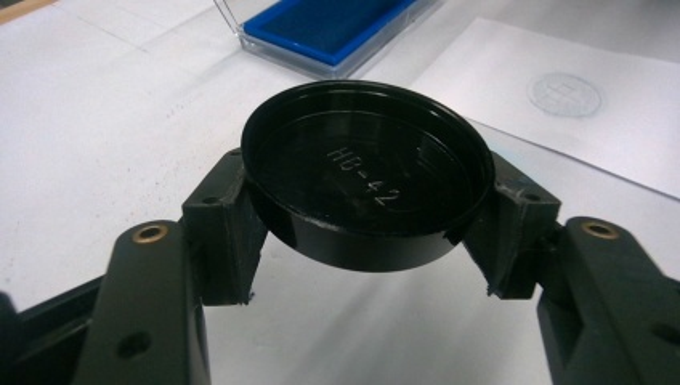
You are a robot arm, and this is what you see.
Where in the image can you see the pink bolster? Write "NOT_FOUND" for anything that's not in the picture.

NOT_FOUND

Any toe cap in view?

no

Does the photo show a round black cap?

yes

